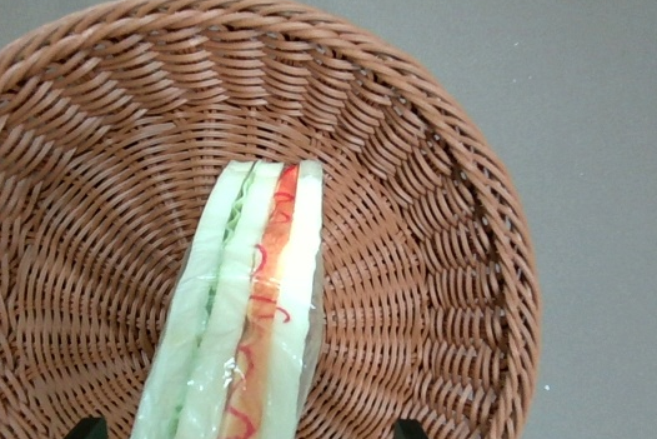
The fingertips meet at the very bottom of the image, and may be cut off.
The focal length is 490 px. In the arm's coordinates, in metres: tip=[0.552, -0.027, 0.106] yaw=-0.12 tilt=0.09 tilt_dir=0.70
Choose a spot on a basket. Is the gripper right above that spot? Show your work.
Basket: pixel (46, 195)
Going straight down, the gripper lands at: (254, 425)
Gap right in the image: about -0.103 m
Gap up in the image: about 0.083 m
Image right, in the arm's axes = (cos(yaw), sin(yaw)) = (cos(-0.12), sin(-0.12)) = (0.993, -0.120)
Image up, in the arm's axes = (-sin(yaw), cos(yaw)) = (0.120, 0.993)
Move = gap right * image right + gap up * image up = -0.103 * (0.993, -0.120) + 0.083 * (0.120, 0.993) = (-0.092, 0.095) m
Goal = tip + move = (0.552, -0.027) + (-0.092, 0.095) = (0.460, 0.068) m
Distance to move = sqrt((-0.092)^2 + 0.095^2) = 0.132 m
Lined up (within 0.02 m)? 0.132 >= 0.02, so no
